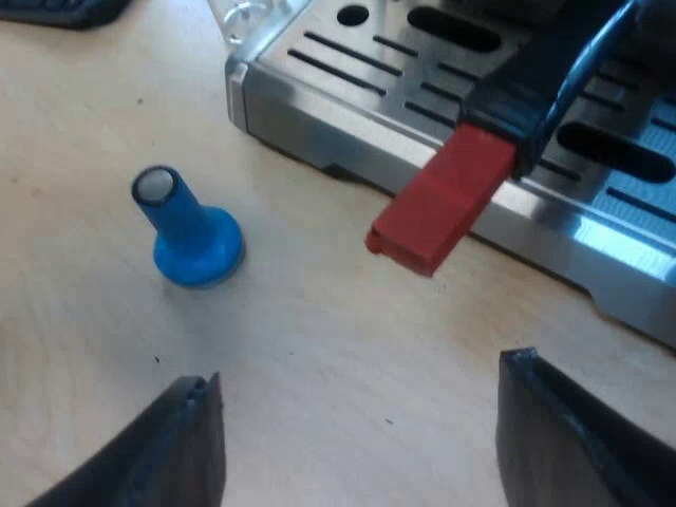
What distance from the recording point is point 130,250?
38.7cm

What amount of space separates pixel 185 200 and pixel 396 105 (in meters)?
0.12

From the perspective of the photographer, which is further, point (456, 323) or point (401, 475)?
point (456, 323)

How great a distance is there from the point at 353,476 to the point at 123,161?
251mm

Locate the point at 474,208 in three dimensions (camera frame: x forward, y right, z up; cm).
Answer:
(18.7, 3.7, 1.6)

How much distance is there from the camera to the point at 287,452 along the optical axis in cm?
31.7

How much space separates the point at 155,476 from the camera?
82 mm

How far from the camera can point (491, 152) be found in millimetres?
192

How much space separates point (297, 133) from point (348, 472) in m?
0.18

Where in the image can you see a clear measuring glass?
(248, 19)

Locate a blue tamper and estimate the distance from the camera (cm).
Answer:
(187, 232), 33.8 cm

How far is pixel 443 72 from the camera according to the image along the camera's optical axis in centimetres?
34.5

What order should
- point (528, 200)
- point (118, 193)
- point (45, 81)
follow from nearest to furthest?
point (528, 200) < point (118, 193) < point (45, 81)

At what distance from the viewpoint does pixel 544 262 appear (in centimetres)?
31.6

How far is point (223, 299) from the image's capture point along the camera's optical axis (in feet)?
1.19

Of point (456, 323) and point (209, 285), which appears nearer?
point (456, 323)

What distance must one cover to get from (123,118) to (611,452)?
0.42 metres

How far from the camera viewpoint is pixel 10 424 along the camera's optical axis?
0.34 metres

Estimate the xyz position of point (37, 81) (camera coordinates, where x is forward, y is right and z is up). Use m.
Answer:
(0.467, -0.222, 0.132)
